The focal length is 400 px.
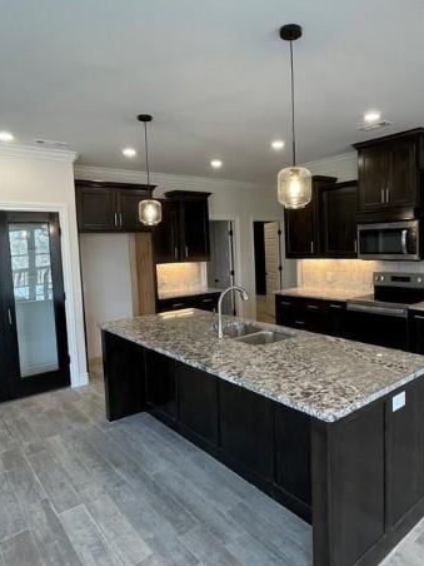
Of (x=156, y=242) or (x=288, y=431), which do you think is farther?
(x=156, y=242)

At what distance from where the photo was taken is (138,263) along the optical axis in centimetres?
616

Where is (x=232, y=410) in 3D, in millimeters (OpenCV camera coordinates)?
(159, 873, 2798)

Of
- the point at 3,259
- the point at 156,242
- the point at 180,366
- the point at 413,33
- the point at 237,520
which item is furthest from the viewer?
the point at 156,242

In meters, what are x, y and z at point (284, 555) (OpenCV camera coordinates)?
(0.40, 1.44, 2.12)

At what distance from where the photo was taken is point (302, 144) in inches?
179

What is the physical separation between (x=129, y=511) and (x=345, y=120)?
142 inches

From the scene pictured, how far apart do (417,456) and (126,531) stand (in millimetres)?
1739

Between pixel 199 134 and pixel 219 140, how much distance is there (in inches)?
13.0

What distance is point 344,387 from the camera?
6.10 feet

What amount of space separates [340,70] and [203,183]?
14.4 feet

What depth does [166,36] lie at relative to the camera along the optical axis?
2.22 meters

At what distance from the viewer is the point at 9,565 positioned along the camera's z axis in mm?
2318

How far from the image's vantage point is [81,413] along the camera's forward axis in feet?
13.9

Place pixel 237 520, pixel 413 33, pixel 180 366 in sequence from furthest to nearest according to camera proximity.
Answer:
1. pixel 180 366
2. pixel 237 520
3. pixel 413 33

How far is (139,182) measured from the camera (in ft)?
20.7

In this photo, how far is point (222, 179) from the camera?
273 inches

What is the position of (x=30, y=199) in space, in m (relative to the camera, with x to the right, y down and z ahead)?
(-1.94, -0.93, 4.67)

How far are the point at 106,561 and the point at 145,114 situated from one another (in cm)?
321

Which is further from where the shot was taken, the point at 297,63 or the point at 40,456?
the point at 40,456

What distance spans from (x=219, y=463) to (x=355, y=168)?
394 centimetres

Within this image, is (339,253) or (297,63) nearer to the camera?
(297,63)

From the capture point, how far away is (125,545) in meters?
2.35
